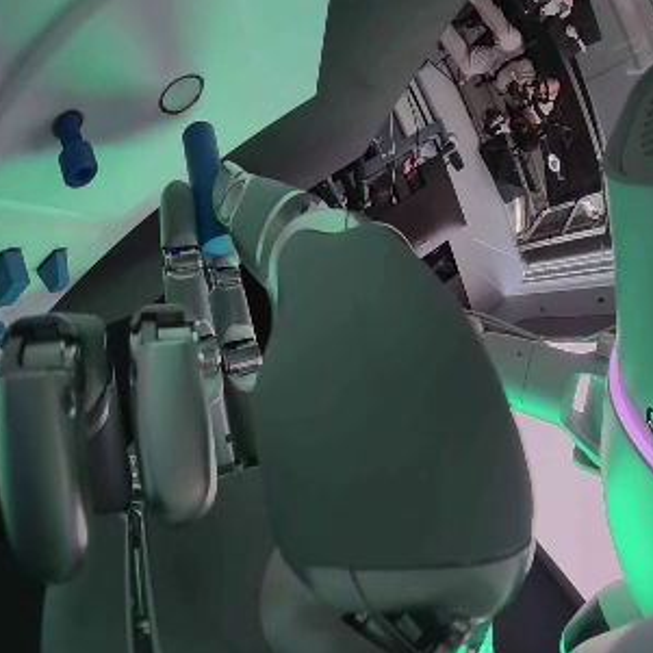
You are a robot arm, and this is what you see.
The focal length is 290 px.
Say the depth of point (189, 14). In cm, please. No need to be exact. Digits only. -> 7
Say the depth of point (385, 77). In cm, please. No need to be exact. Digits only. -> 26
Say the depth of point (109, 131). In cm, please. No need to be exact. Digits only. -> 9
Say the depth of point (317, 3). In cm, please. No need to be exact. Digits only. -> 11
Say the depth of point (50, 103). In cm, please. No need to be exact. Digits only. -> 5
Say the depth of point (352, 57). In cm, please. No need to be exact. Digits only. -> 19
